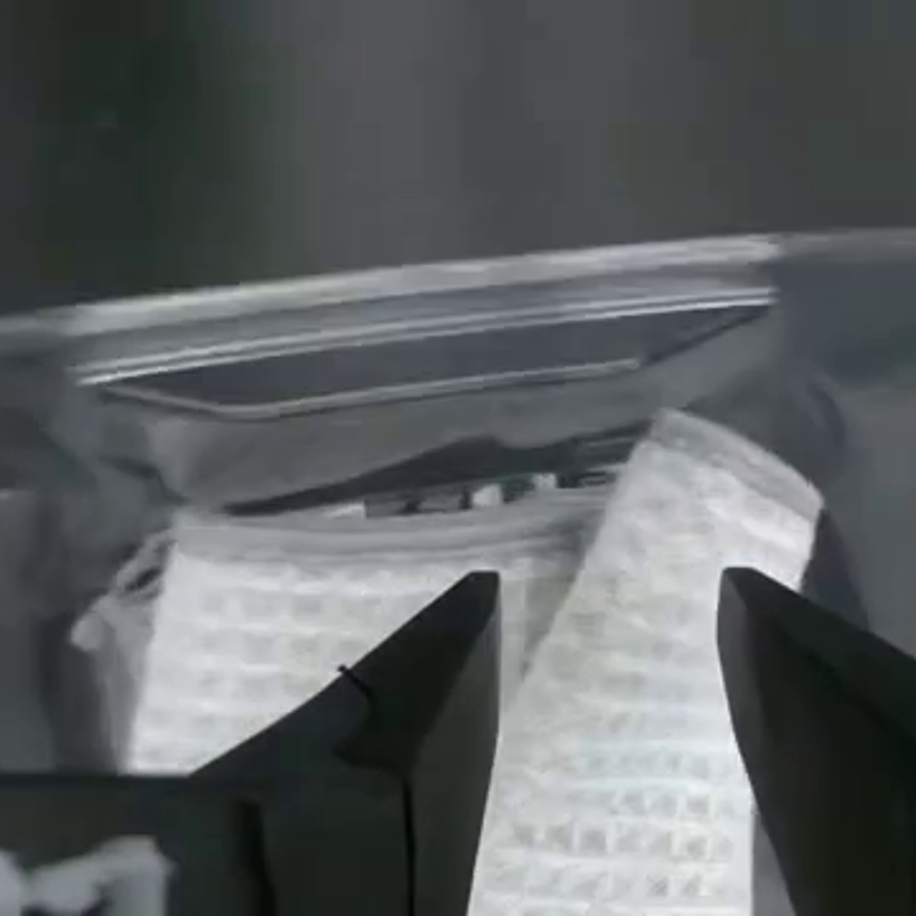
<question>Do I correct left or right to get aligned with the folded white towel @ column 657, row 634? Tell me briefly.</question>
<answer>Right!</answer>
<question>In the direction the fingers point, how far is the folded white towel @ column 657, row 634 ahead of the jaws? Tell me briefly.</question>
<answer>Roughly 2.2 cm ahead of the tips.</answer>
